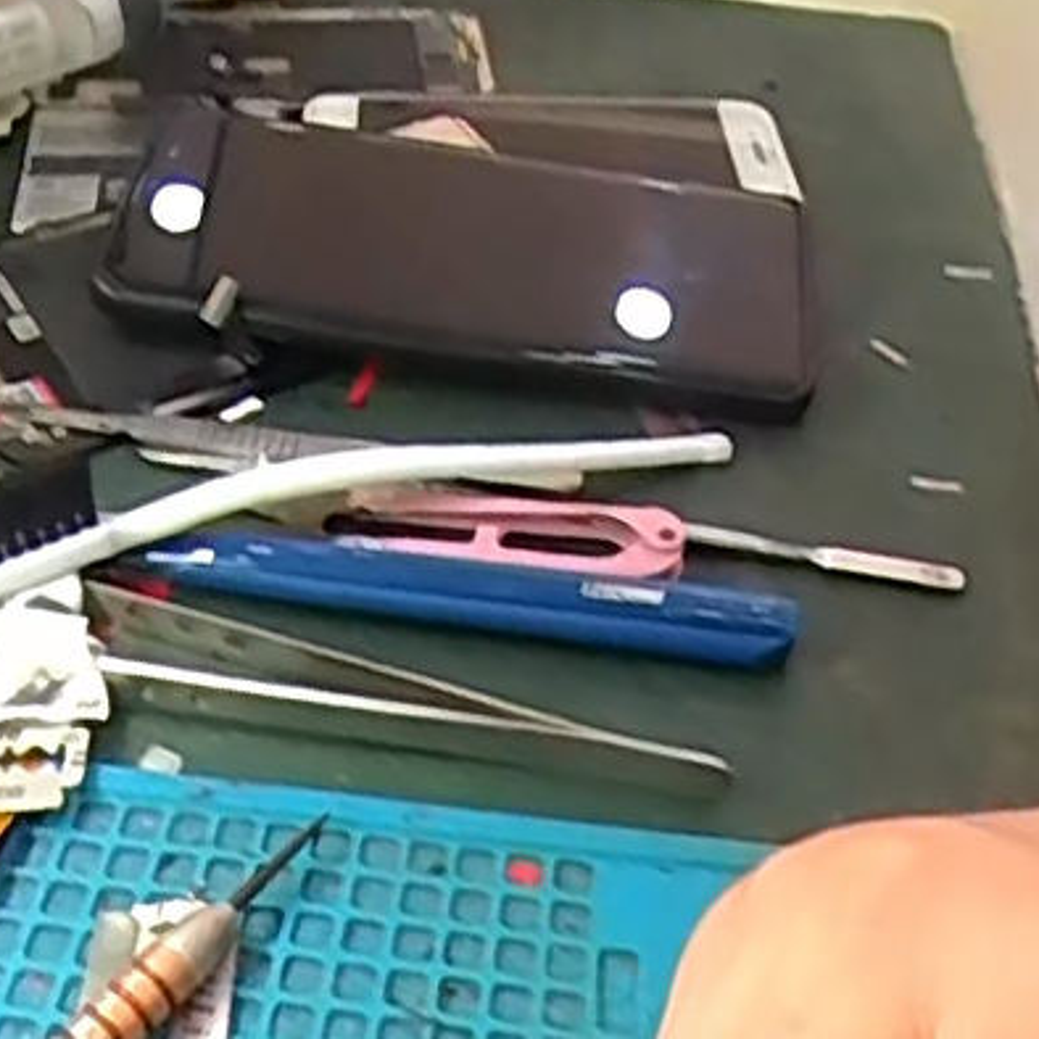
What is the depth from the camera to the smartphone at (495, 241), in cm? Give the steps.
Edge pixels: (116, 218), (811, 326)
Actual size parallel to the image plane ≈ 16.8 cm
Apparent size = √((811 − 116)² + (326 − 218)²) = 703 px
Focal length ≈ 1530 px
Distance from the camera = focal length × actual size ÷ apparent size = 1530 × 16.8 ÷ 703 = 36.6 cm
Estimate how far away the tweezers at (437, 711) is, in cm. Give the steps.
Edge pixels: (86, 605), (714, 796)
Actual size parallel to the image plane ≈ 11.5 cm
Apparent size = √((714 − 86)² + (796 − 605)²) = 656 px
Distance from the camera = focal length × actual size ÷ apparent size = 1530 × 11.5 ÷ 656 = 26.8 cm
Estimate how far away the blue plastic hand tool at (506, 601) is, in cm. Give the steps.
Edge pixels: (145, 550), (795, 643)
Actual size parallel to the image plane ≈ 12.5 cm
Apparent size = √((795 − 145)² + (643 − 550)²) = 657 px
Distance from the camera = focal length × actual size ÷ apparent size = 1530 × 12.5 ÷ 657 = 29.1 cm
